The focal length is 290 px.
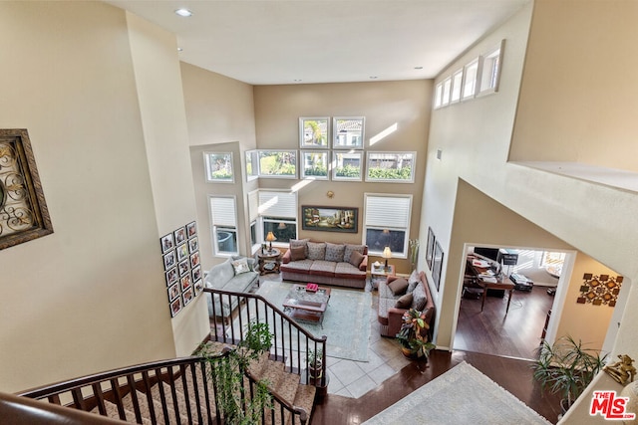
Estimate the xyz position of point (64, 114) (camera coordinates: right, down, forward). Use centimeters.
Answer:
(-208, -80, 237)

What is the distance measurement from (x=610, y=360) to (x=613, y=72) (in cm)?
258

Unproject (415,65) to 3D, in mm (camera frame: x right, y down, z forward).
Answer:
(1854, -2844, 5594)

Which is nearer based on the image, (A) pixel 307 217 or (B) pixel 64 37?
(B) pixel 64 37

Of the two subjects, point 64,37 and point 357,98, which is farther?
point 357,98

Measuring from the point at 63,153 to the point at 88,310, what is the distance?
1.39 m

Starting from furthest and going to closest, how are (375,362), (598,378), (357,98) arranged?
(357,98) → (375,362) → (598,378)

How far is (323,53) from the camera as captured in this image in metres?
4.63

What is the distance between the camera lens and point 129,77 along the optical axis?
115 inches

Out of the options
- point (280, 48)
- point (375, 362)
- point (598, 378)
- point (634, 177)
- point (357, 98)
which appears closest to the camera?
point (598, 378)

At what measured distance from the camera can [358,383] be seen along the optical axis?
4.65 metres

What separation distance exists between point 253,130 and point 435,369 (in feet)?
23.7

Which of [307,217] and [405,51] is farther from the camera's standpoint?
[307,217]

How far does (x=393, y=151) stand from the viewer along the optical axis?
7.90 meters

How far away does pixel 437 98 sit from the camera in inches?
263

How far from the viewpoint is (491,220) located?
4543 mm

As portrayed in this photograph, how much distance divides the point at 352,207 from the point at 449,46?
16.2ft

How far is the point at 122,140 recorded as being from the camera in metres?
2.90

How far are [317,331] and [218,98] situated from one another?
215 inches

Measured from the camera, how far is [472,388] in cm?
439

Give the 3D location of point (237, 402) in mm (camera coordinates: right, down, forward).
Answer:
(-724, 1697, 2586)

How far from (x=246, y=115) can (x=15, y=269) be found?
6.55 m

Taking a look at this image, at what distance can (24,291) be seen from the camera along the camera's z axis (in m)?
2.13
